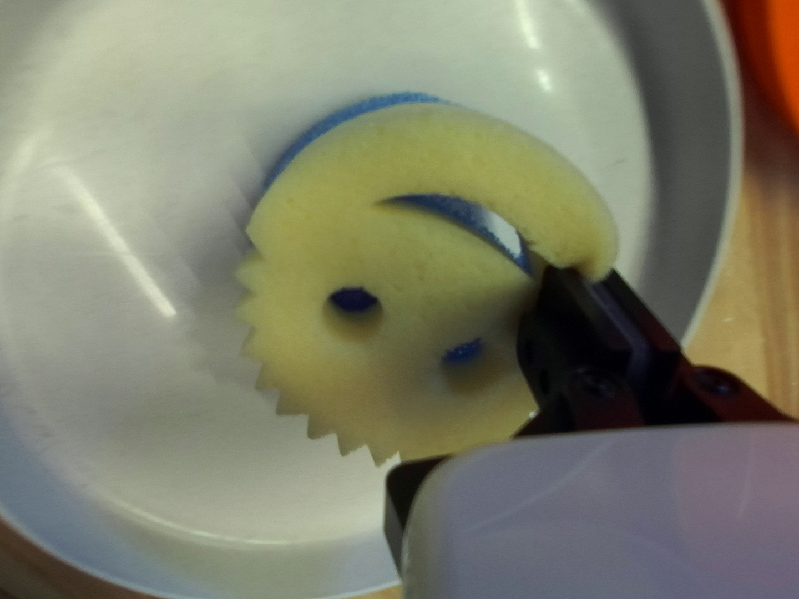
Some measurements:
<question>The plate vs the sponge, which is nearer the lens?</question>
<answer>The sponge.</answer>
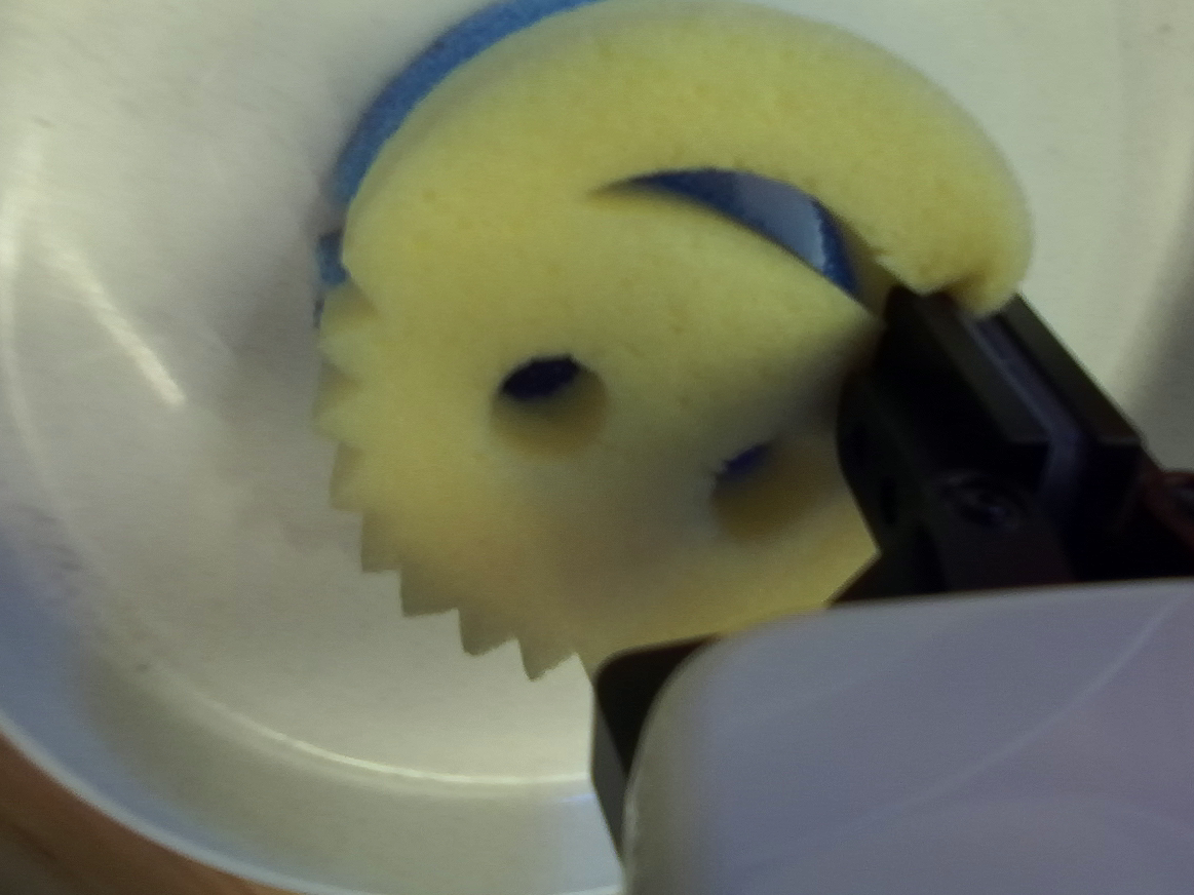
<question>The plate vs the sponge, which is nearer the lens?</question>
<answer>The sponge.</answer>
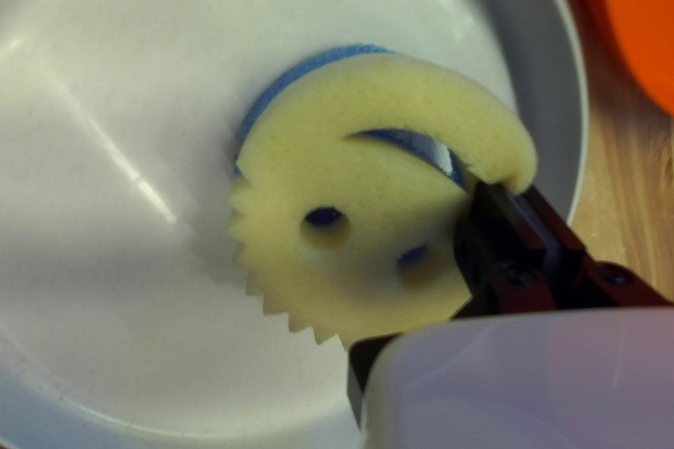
<question>The sponge vs the white plate, which is nearer the lens?</question>
<answer>The sponge.</answer>
